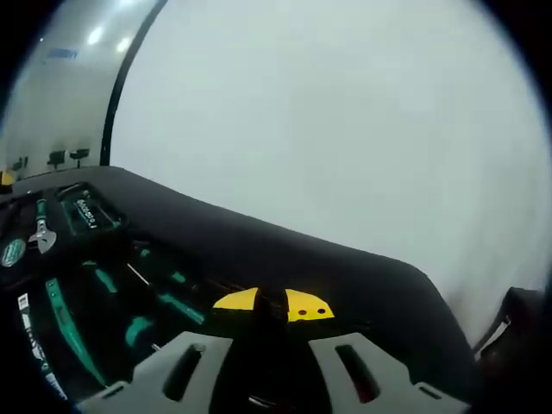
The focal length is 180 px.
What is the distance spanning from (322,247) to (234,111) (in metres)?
0.336

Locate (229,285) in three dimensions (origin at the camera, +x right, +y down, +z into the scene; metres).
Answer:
(-0.040, 0.070, 0.149)

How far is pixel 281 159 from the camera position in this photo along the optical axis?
1.155ft

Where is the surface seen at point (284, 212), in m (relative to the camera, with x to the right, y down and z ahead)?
(0.020, 0.013, 0.373)

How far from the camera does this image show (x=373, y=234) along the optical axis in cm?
32.4

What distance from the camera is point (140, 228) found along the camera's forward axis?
0.185 metres

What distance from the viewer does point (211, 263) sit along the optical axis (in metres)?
0.175

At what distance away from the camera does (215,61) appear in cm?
34.7

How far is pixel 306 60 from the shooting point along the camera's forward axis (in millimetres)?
288

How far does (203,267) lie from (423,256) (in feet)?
1.385

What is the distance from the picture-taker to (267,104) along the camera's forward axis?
33.6cm

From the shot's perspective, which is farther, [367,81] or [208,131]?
[208,131]

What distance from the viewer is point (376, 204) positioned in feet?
1.023

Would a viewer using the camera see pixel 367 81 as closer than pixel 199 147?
Yes

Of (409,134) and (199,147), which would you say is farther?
(199,147)

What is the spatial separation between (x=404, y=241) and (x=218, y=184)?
17.00 inches

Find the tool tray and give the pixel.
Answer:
(103, 293)

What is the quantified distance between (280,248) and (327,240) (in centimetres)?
13.5
